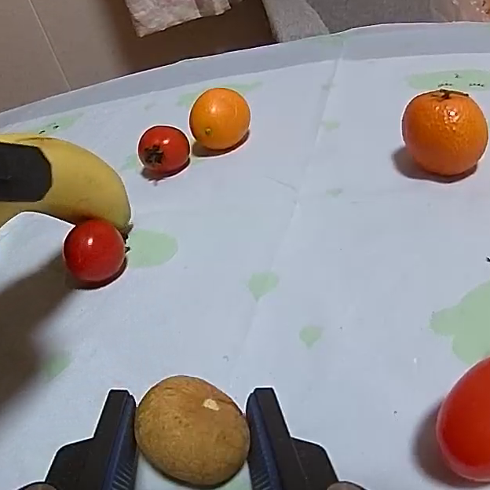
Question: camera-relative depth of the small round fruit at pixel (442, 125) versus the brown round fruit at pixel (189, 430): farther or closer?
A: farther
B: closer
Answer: A

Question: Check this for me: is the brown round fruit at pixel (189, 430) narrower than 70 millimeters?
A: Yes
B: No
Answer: A

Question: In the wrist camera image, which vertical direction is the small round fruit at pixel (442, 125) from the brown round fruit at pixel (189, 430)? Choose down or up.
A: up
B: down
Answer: A

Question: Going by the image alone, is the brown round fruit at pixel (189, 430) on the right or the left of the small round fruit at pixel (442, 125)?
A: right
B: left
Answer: B

